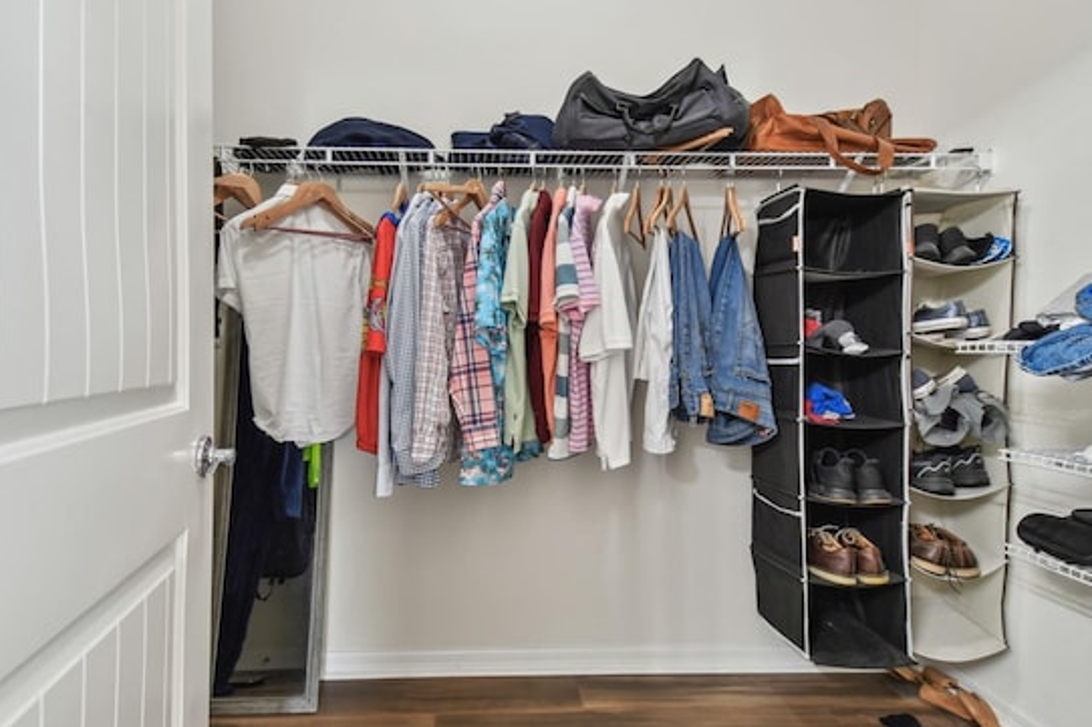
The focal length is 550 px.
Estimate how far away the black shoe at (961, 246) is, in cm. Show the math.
Edge pixels: (939, 245), (987, 245)
Physical span across the line of sight ≈ 14.7 cm
Apparent span = 987 - 939 = 48 px
Distance from the camera = focal length · physical span / apparent span = 550 · 14.7 / 48 = 168.4 cm
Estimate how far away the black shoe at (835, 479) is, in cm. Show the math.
Edge pixels: (832, 448), (833, 502)
Physical span across the line of sight ≈ 16.6 cm
Apparent span = √((833 - 832)² + (502 - 448)²) = 54 px
Distance from the camera = focal length · physical span / apparent span = 550 · 16.6 / 54 = 169.1 cm
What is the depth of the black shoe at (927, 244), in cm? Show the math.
Edge pixels: (928, 222), (928, 260)
Physical span across the line of sight ≈ 11.8 cm
Apparent span = 260 - 222 = 38 px
Distance from the camera = focal length · physical span / apparent span = 550 · 11.8 / 38 = 170.8 cm
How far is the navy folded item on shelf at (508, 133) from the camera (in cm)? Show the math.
Edge pixels: (451, 134), (553, 135)
Physical span across the line of sight ≈ 32.2 cm
Apparent span = √((553 - 451)² + (135 - 134)²) = 102 px
Distance from the camera = focal length · physical span / apparent span = 550 · 32.2 / 102 = 173.6 cm
